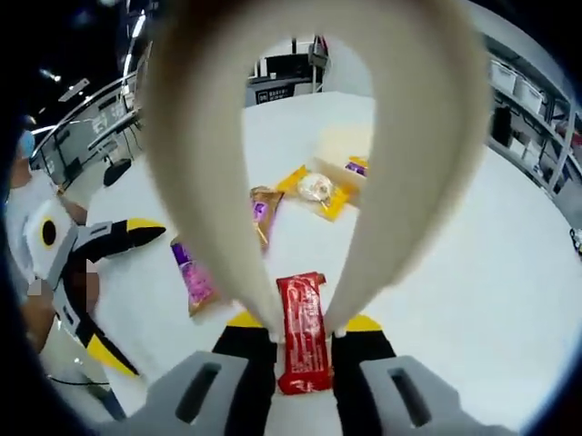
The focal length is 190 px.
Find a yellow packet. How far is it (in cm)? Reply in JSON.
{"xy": [307, 185], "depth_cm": 20.4}
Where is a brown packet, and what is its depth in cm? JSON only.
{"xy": [265, 199], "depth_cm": 19.5}
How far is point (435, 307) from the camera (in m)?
0.124
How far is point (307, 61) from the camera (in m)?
1.829
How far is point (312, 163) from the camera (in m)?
0.272
